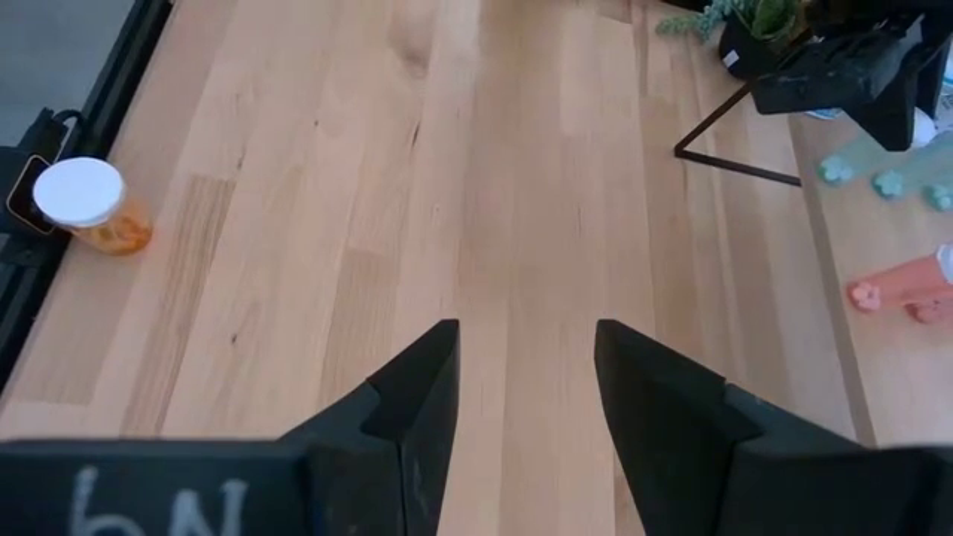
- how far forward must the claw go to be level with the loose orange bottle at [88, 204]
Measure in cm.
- 19.3 centimeters
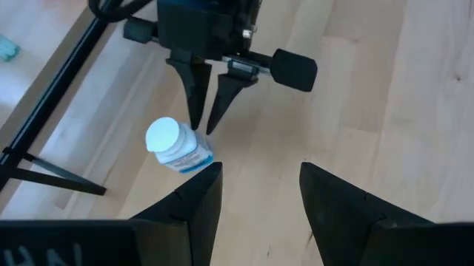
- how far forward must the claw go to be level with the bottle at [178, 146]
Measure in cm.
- 13.0 centimeters
